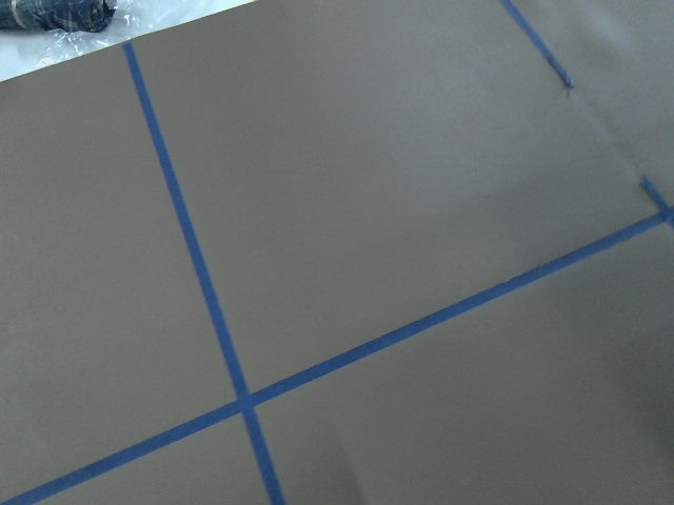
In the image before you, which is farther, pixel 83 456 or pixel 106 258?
pixel 106 258

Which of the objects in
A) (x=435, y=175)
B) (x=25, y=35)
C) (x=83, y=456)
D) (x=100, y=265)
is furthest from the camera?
(x=25, y=35)

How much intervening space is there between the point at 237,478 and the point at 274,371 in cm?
8.0

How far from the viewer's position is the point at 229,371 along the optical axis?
0.386m

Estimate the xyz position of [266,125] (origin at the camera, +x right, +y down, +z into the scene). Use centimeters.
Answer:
(-6.8, -12.6, 47.6)

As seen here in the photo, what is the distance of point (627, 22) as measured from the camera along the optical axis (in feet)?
1.733

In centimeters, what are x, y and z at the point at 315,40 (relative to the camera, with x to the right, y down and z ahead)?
(-2.3, -22.7, 51.8)

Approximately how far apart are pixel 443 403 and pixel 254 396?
0.146m

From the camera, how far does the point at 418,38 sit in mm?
519

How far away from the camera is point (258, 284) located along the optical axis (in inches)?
16.27

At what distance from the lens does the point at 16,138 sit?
470mm

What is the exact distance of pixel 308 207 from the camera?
44.1 centimetres

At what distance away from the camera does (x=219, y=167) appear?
0.457 meters

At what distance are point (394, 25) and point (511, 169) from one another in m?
0.207

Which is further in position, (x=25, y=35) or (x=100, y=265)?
(x=25, y=35)

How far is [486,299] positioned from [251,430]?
21.5 cm

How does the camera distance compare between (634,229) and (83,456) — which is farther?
(634,229)

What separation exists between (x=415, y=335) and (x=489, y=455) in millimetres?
103

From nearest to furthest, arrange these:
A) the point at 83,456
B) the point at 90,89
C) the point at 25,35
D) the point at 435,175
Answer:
the point at 83,456 → the point at 435,175 → the point at 90,89 → the point at 25,35

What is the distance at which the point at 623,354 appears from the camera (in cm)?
39.1

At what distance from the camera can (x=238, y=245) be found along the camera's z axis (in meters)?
0.427

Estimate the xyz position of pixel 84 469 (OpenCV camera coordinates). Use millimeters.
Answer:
(-186, 158, 359)

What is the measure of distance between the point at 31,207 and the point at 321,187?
263 mm
